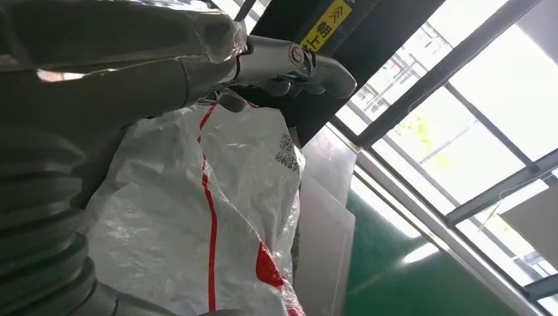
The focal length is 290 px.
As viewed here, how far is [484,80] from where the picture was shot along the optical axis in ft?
5.407

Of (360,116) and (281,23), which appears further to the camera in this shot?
(360,116)

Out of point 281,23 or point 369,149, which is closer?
point 281,23

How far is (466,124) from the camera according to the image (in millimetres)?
1768

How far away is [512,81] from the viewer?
161.8 centimetres

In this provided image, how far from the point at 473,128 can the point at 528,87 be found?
1.105ft

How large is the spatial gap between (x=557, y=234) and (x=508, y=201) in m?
0.290

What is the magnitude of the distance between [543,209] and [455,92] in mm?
885

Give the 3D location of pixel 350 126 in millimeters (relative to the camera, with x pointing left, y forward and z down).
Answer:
(-485, 1936, -234)

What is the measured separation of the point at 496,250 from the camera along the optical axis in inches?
74.75

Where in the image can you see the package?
(198,197)

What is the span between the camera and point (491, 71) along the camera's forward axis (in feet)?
5.323

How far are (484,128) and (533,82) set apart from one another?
0.330 metres

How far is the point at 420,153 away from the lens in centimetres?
192.1

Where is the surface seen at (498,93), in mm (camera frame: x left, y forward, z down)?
(-1291, 1657, -396)

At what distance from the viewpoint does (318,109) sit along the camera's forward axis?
0.373 m

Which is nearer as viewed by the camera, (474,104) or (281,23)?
(281,23)

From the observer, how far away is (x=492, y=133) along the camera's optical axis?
174.6cm
